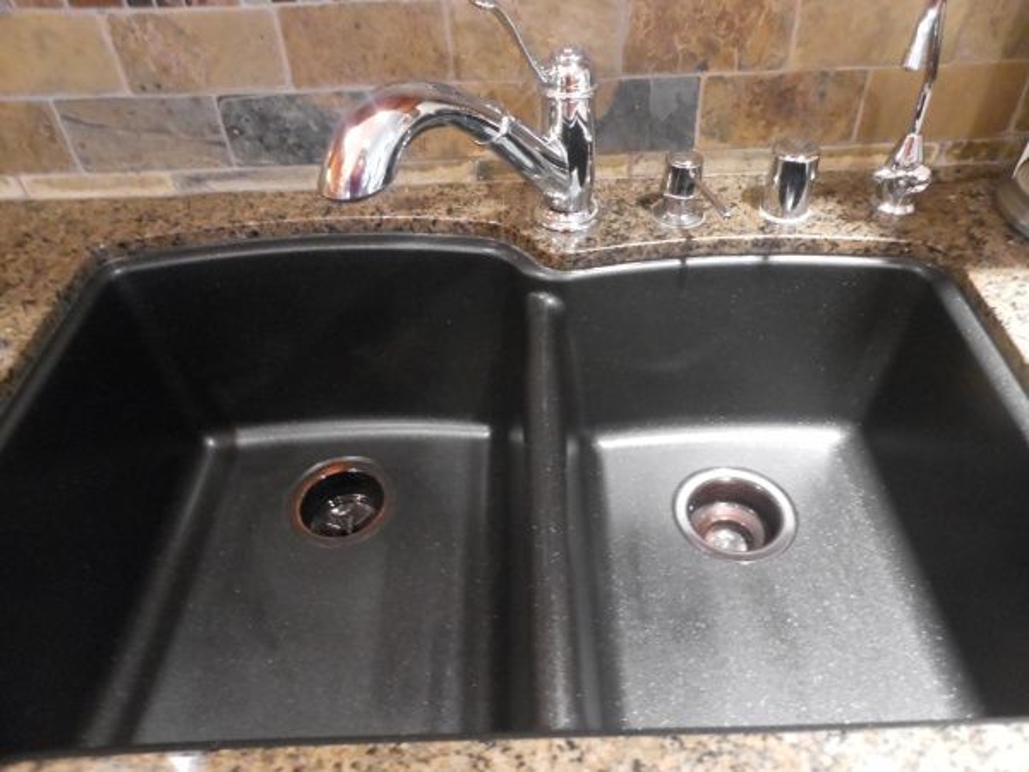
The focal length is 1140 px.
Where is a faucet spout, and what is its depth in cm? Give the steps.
Pixel: (470, 114)
Edges: (333, 134), (590, 158)
Apparent size = √((590 − 333)² + (158 − 134)²) = 258 px
True size ≈ 20.3 cm
Distance from the camera = focal length × true size ÷ apparent size = 1140 × 20.3 ÷ 258 = 89.7 cm
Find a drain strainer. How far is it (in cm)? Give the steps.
Pixel: (734, 515)
Edges: (676, 498), (794, 530)
Apparent size = √((794 − 676)² + (530 − 498)²) = 122 px
True size ≈ 11.8 cm
Distance from the camera = focal length × true size ÷ apparent size = 1140 × 11.8 ÷ 122 = 110.3 cm
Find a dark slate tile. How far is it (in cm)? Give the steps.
Pixel: (282, 126)
Edges: (225, 132), (361, 95)
Apparent size = √((361 − 225)² + (132 − 95)²) = 141 px
True size ≈ 13.7 cm
Distance from the camera = focal length × true size ÷ apparent size = 1140 × 13.7 ÷ 141 = 110.8 cm
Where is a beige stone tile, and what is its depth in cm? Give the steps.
Pixel: (198, 50)
Edges: (115, 47), (278, 52)
Apparent size = √((278 − 115)² + (52 − 47)²) = 163 px
True size ≈ 15.2 cm
Distance from the camera = focal length × true size ÷ apparent size = 1140 × 15.2 ÷ 163 = 106.3 cm
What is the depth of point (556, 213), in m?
1.084
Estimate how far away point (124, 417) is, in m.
1.072
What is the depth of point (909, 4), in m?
1.037
